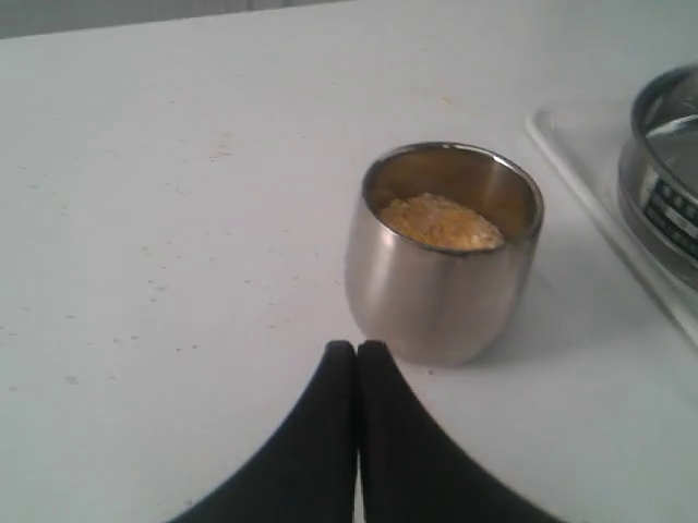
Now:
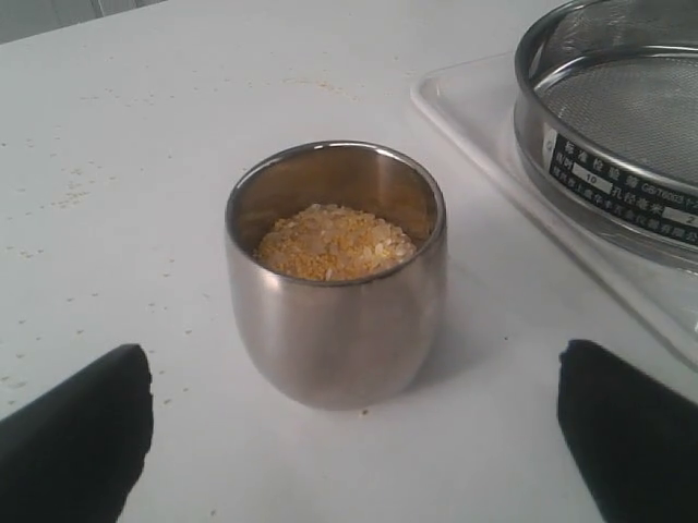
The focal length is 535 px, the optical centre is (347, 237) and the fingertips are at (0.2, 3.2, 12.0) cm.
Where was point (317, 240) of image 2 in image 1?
[423, 222]
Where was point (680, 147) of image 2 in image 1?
out of view
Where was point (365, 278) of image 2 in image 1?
[463, 252]
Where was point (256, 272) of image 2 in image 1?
[378, 229]
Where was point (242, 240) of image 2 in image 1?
[367, 205]
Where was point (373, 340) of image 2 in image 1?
[456, 307]
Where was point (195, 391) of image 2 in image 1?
[296, 324]
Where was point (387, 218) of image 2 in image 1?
[487, 216]
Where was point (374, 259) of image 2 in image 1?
[469, 247]
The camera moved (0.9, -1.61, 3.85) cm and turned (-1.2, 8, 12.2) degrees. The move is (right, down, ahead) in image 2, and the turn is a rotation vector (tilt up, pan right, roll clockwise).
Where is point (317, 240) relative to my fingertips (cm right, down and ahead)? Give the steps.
Same point in image 1: (423, 222)
Lens distortion: small
Without the rotation = (423, 222) rotated by (1.2, -8, -12.2) degrees = (342, 203)
Shift in y = 203 − 240 = -37 px
Pixels from centre = 203 − 237 = -34 px
Depth = (focal length × move down − pixels from centre × move ahead) / shift = (535 × (-1.61) − (-34) × 3.85) / (-37) = (-861.35 − (-130.9)) / (-37) = -730.45 / (-37) = 19.7 cm
Right of the camera = (x − centre x) × depth / focal length = (317 − 347) × 19.7 / 535 = -1.1 cm
Down from the camera = (y − centre y) × depth / focal length = (240 − 237) × 19.7 / 535 = 0.1 cm
Offset = (right, down, depth) − fingertips = (-1.1, 0.1, 19.7) − (0.2, 3.2, 12.0) = (-1.3, -3.1, 7.7) cm
If I closed now, would that point be between the fingertips? no
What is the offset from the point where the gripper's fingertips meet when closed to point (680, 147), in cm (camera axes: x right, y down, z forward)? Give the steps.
Same point in image 1: out of view, so can't triangulate
Estimated depth ≈ 30.0 cm
Right of the camera ≈ 18.4 cm
Down from the camera ≈ -5.0 cm
Offset = (right, down, depth) − fingertips = (18.4, -5.0, 30.0) − (0.2, 3.2, 12.0) = (18.2, -8.2, 18.0) cm
If I closed now, would that point be between the fingertips? no
